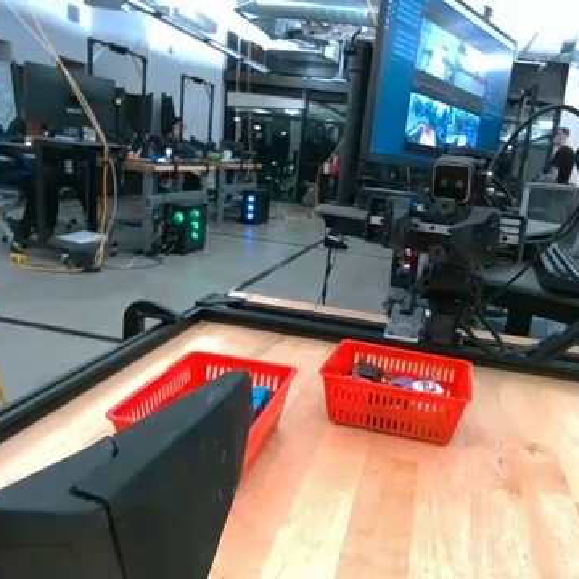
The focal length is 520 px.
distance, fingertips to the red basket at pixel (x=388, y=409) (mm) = 423
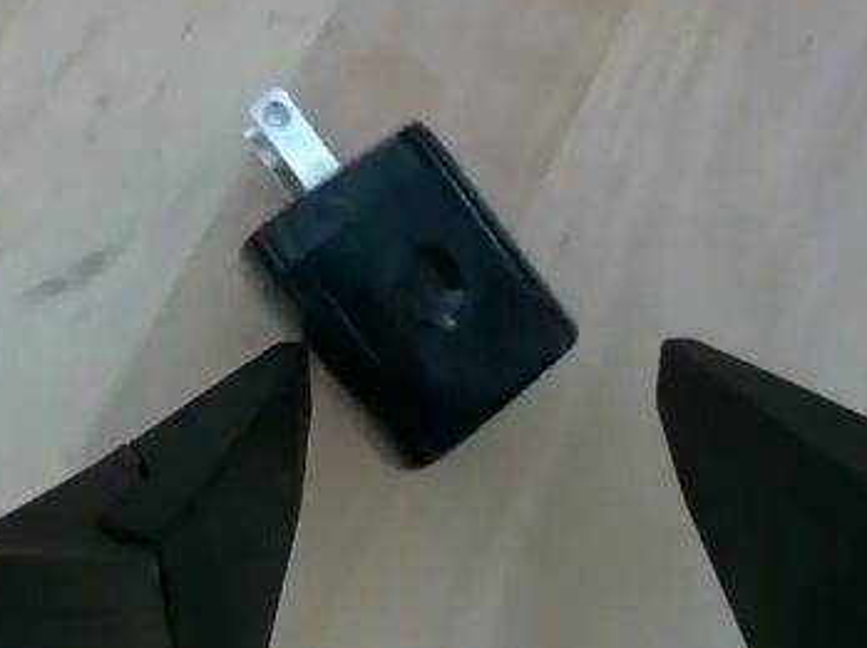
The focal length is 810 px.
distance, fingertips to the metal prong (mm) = 50
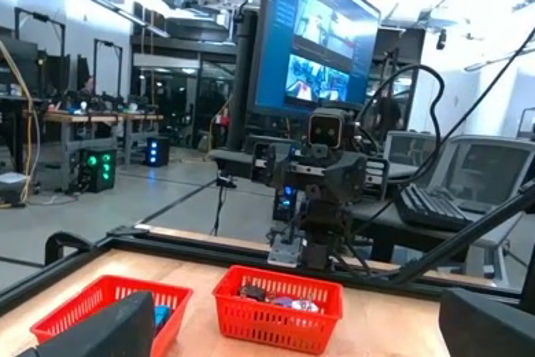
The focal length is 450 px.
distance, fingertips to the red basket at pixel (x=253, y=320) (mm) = 424
